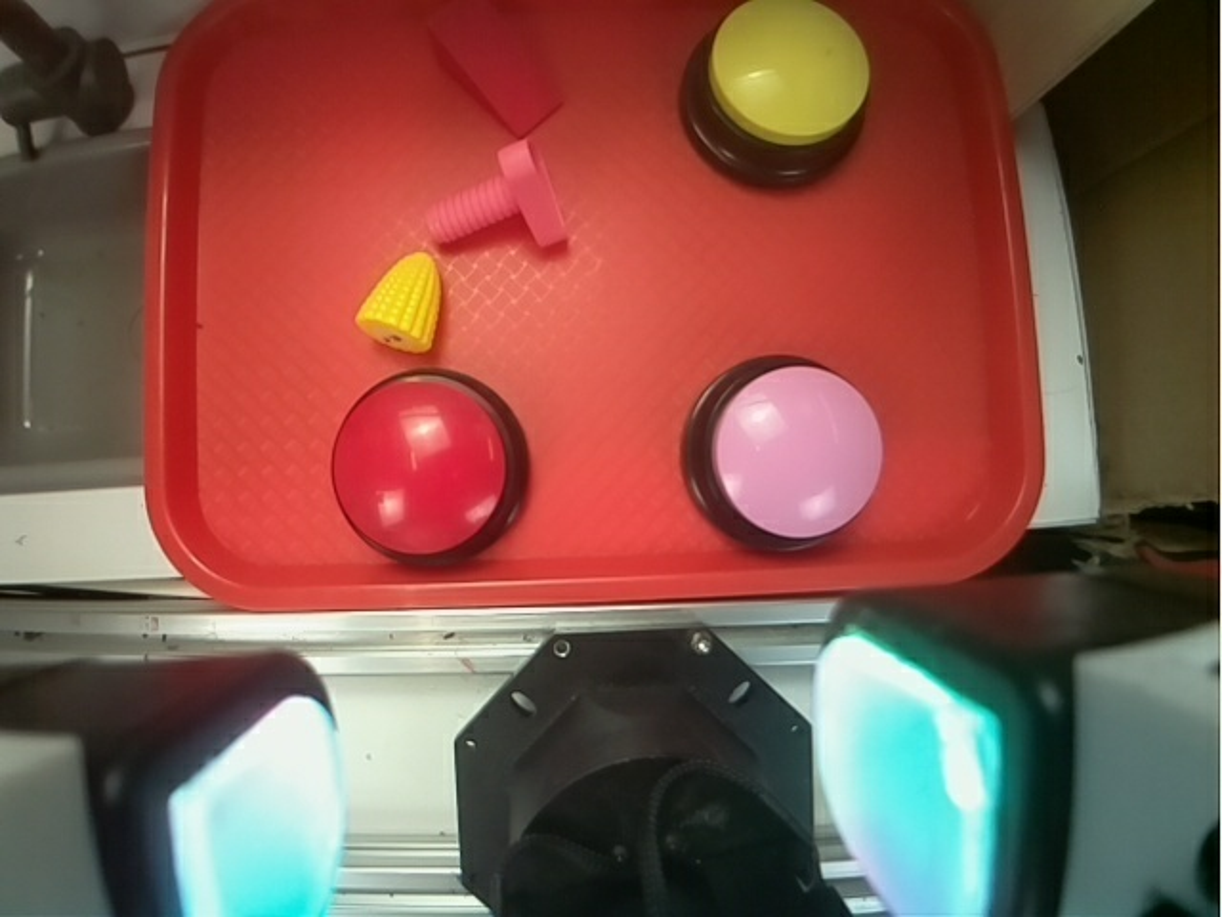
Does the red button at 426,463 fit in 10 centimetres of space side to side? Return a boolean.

true

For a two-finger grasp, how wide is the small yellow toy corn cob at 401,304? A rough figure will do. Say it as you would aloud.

three centimetres

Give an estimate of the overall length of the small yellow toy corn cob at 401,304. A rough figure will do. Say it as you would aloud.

four centimetres

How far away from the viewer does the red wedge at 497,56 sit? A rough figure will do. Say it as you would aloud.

twenty-nine centimetres

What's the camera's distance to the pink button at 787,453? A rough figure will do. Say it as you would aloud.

twenty-six centimetres

